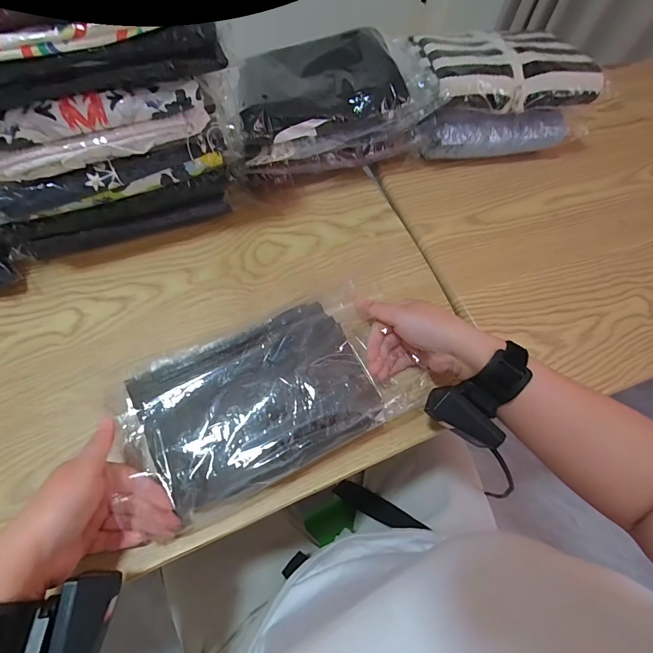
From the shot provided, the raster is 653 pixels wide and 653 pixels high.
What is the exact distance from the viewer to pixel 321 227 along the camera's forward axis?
0.489m

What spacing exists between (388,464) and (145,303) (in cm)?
42.0

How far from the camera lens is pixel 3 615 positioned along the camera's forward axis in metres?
0.211

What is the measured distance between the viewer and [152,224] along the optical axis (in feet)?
1.477

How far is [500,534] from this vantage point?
0.776ft

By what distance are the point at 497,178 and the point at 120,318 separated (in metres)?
0.562

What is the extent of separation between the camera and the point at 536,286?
45.7 centimetres

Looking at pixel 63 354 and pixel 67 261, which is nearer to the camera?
pixel 63 354

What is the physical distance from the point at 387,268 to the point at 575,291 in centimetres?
24.5

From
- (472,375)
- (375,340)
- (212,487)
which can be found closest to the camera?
(212,487)

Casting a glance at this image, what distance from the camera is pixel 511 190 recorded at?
0.538 meters

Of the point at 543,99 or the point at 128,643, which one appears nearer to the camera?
the point at 543,99

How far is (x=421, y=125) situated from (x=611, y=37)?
1.095m

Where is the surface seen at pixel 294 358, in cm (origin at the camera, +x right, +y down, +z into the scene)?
(-3.1, 3.1, 35.0)

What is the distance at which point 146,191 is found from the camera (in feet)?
1.307

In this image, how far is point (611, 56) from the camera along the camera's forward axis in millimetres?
1107

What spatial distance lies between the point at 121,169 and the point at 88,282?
0.140 meters

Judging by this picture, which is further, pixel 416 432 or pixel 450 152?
pixel 450 152

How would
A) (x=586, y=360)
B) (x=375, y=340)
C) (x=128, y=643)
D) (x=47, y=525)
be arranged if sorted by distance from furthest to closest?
(x=128, y=643)
(x=586, y=360)
(x=375, y=340)
(x=47, y=525)

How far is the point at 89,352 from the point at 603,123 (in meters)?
0.921

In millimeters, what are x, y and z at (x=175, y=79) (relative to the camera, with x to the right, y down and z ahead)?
(-141, -232, 336)

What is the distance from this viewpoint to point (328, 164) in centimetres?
50.6

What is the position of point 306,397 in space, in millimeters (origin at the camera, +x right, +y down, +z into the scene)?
(-19, 65, 330)
